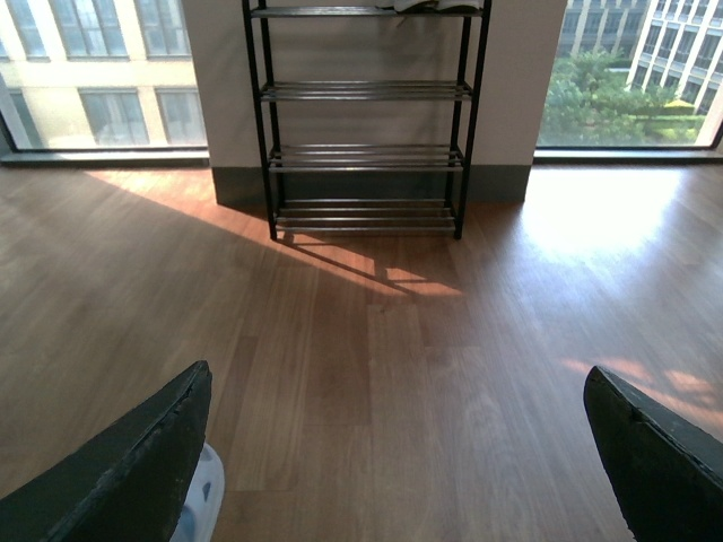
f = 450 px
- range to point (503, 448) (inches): 26.1
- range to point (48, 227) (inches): 50.1
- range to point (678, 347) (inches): 33.5
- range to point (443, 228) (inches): 49.9
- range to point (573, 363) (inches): 32.0
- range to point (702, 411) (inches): 28.3
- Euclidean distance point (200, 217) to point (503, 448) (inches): 41.6
